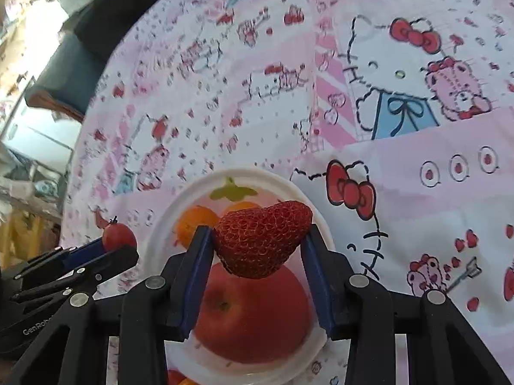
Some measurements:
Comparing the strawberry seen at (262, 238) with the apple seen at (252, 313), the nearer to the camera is the strawberry.
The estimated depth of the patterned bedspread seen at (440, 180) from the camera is 143 mm.
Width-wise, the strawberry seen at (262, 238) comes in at 42 mm.
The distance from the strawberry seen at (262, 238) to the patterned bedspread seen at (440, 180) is 124 mm.
